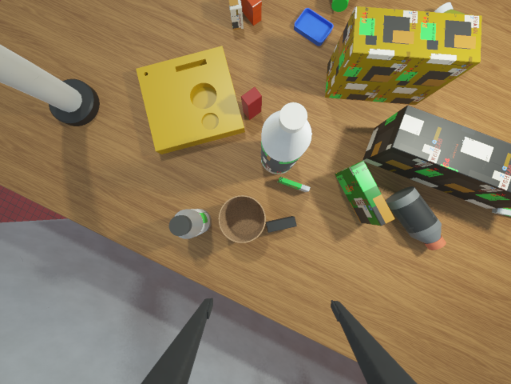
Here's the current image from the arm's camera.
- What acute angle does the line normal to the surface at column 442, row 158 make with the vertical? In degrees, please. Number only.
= 0
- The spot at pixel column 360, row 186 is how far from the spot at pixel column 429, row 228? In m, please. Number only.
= 0.15
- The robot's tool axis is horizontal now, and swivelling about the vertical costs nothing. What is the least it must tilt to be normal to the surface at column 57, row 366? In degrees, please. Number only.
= 0
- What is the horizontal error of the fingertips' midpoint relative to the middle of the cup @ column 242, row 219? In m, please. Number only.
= 0.06
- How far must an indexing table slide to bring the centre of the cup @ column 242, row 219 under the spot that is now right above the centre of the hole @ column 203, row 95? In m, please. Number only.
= 0.24
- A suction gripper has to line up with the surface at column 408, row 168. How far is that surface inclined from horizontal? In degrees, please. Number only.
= 90
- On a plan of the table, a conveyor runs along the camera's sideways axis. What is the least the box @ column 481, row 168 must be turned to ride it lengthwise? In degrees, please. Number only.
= 22
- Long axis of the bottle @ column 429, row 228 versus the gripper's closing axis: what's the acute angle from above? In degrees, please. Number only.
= 55
